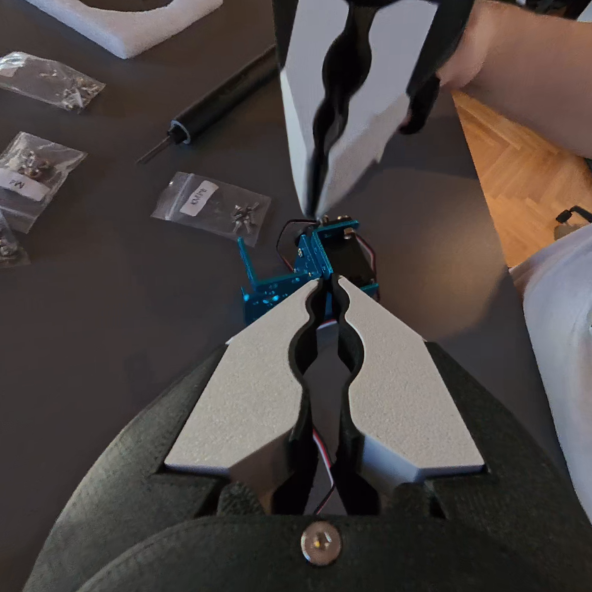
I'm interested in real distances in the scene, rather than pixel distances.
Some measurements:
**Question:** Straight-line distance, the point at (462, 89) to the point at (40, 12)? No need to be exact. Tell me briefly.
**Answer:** Approximately 32 centimeters.

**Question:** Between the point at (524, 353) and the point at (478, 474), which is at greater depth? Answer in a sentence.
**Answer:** I'd go with the point at (524, 353).

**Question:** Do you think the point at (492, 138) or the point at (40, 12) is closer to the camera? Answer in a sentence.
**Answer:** It's the point at (40, 12).

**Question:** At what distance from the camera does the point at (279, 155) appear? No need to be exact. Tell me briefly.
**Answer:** 25 centimeters, roughly.

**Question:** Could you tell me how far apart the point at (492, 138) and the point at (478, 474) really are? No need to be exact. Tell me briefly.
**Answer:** About 242 centimeters apart.

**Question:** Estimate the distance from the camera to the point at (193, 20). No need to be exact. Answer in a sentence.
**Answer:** I'd estimate 29 centimeters.

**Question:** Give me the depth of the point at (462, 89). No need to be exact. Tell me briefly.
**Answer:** 26 centimeters from the camera.

